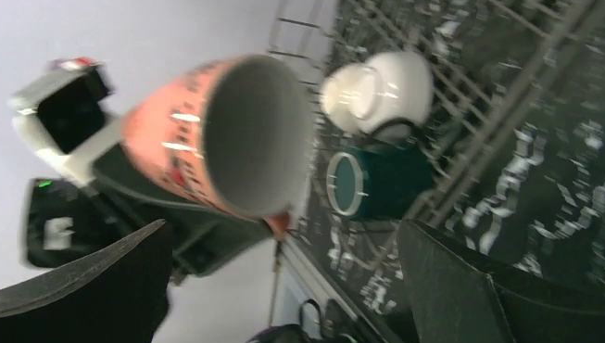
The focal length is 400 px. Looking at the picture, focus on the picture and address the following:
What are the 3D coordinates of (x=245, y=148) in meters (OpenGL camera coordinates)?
(-0.027, 0.011, -0.191)

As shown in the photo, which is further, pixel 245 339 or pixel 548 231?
pixel 245 339

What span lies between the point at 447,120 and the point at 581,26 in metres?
0.14

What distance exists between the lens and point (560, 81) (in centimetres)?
32.8

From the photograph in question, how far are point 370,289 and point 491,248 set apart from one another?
213mm

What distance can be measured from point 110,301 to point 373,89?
0.40 metres

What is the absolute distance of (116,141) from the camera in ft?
0.83

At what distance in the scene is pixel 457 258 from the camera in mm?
100

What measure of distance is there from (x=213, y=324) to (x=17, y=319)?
33.34 inches

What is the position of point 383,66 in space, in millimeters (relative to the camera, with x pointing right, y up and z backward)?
(90, 117, -452)

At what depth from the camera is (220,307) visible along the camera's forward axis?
83.4cm

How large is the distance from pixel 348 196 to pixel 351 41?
284mm

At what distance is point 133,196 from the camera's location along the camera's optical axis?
23.8cm

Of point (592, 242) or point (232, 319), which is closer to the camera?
point (592, 242)

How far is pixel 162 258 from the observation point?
0.13 meters

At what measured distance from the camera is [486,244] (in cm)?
38.7

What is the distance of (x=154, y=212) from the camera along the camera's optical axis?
24.9 centimetres

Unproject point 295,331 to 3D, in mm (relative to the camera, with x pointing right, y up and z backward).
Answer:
(-10, -214, -535)

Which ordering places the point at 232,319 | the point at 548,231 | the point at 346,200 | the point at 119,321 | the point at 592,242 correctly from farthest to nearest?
the point at 232,319
the point at 346,200
the point at 548,231
the point at 592,242
the point at 119,321

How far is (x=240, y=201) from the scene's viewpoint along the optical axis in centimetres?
17.3

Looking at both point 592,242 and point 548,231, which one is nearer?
point 592,242

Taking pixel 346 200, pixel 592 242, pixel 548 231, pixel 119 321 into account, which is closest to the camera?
pixel 119 321

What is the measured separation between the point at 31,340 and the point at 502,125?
39.2 cm
